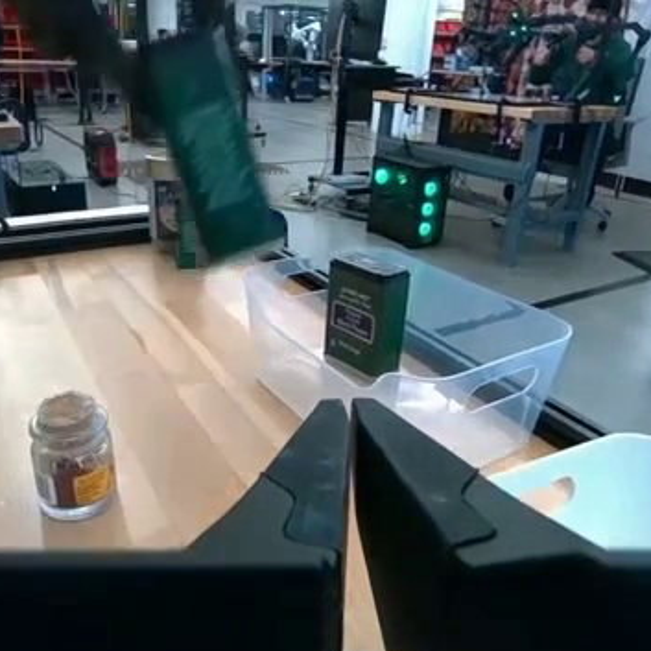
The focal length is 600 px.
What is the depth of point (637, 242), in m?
4.00
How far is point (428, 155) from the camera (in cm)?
359.4
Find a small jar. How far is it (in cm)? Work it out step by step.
Location: (72, 454)
Edges: (62, 394), (83, 518)
Size in the image = sqrt((83 - 62)^2 + (518 - 394)^2) = 126 px
Actual size ≈ 6.7 cm
Depth = focal length * actual size / size in the image = 600 * 6.7 / 126 = 31.9 cm
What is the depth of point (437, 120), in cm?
368.0
